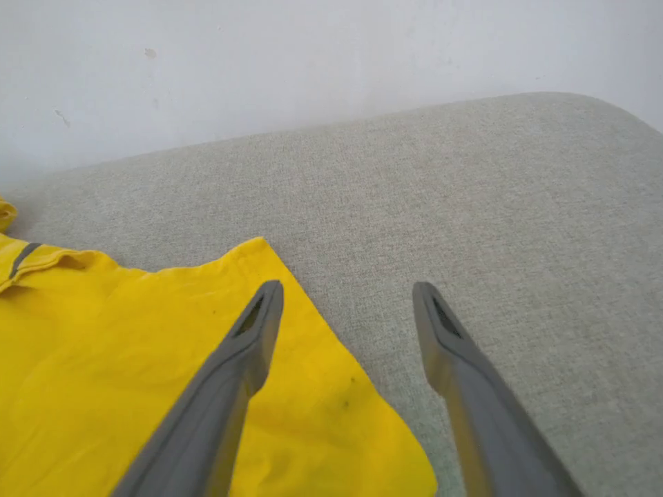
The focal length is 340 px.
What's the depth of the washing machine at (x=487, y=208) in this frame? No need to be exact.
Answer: I can't tell, because I don't see any washing machine.
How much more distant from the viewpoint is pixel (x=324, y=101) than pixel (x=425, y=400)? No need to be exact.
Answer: 26 cm, approximately.
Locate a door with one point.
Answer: This photo doesn't show any door.
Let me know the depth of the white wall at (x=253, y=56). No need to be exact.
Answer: I'd estimate 34 cm.
